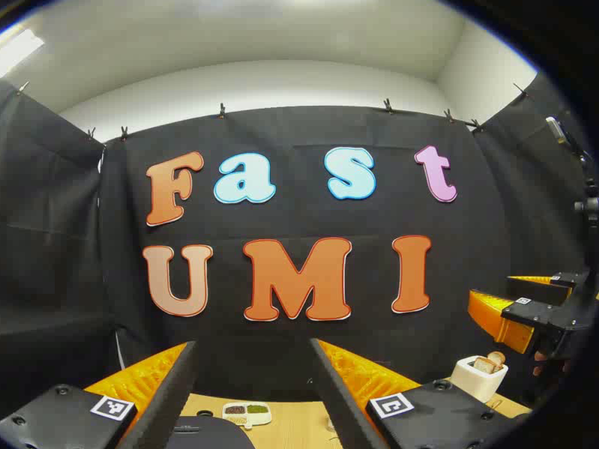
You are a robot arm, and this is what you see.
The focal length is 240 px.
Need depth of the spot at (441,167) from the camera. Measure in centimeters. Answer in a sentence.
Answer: The z-distance from the camera to the spot at (441,167) is 79.8 cm.
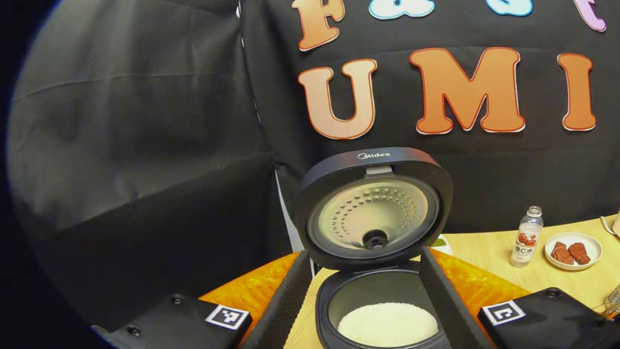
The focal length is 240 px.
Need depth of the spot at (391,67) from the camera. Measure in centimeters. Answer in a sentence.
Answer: The z-distance from the camera to the spot at (391,67) is 66.8 cm.
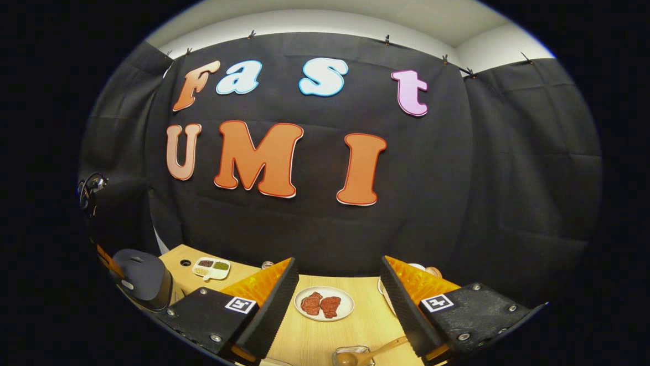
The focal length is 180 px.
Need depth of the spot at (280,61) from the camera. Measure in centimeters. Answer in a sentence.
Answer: The z-distance from the camera to the spot at (280,61) is 58.5 cm.
